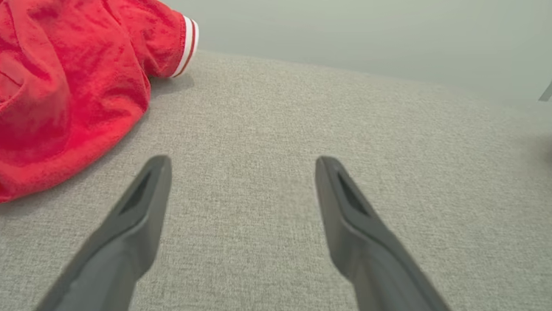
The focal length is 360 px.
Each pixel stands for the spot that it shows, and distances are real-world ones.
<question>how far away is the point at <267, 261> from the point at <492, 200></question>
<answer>Roughly 19.4 centimeters.</answer>
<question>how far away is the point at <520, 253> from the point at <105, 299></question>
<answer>Roughly 28.0 centimeters.</answer>
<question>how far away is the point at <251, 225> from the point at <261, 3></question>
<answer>Roughly 54.9 centimeters.</answer>
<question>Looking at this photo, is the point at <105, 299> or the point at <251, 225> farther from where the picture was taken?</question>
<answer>The point at <251, 225>.</answer>
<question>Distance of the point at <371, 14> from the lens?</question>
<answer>Roughly 70.0 centimeters.</answer>
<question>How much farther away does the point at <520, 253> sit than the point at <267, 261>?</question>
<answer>Roughly 5.3 centimeters.</answer>
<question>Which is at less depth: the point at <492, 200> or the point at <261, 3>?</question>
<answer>The point at <492, 200>.</answer>
